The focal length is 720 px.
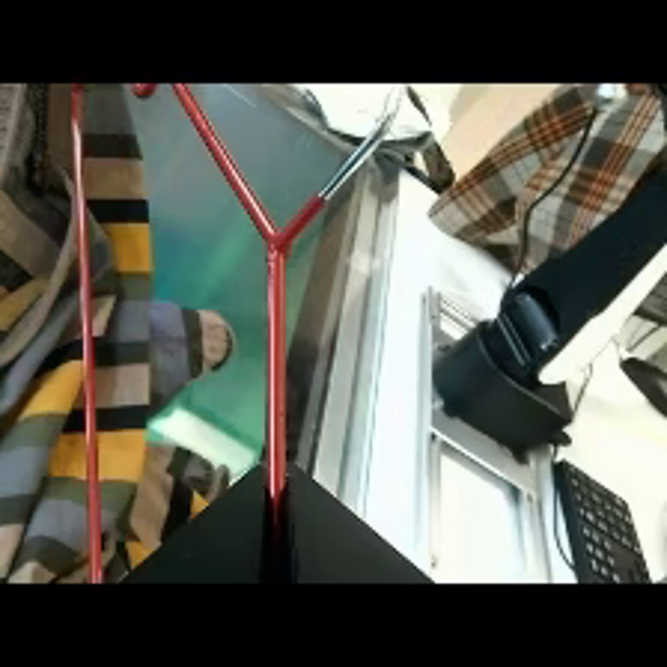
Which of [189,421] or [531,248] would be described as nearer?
[189,421]

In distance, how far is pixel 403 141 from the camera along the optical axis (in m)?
1.24

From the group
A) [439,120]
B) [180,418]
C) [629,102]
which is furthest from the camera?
[439,120]

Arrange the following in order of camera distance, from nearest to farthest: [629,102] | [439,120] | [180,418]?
[180,418], [629,102], [439,120]

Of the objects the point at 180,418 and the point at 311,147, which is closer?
the point at 180,418

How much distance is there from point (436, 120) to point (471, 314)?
0.56 metres

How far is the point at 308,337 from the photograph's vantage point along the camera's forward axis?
0.77 meters

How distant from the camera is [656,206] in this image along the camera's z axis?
0.52 meters

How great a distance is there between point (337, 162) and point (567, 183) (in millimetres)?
353

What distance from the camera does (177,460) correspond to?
0.48 meters

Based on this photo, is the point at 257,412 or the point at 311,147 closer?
the point at 257,412

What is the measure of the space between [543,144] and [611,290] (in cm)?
56.9

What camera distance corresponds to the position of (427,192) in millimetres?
1239

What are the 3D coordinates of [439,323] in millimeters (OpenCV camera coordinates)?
(169, -31, 918)

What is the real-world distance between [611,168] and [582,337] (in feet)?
1.19

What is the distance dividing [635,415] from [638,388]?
0.10 metres

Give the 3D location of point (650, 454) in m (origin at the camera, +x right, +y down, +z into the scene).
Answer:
(0.493, 0.153, 1.026)

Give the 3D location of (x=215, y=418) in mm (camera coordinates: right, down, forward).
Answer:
(-72, 56, 561)

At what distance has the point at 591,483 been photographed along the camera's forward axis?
812 millimetres

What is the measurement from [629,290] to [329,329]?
0.34 meters

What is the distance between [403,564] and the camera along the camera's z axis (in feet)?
0.32

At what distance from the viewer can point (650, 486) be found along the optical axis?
954 millimetres

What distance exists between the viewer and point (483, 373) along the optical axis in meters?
0.75
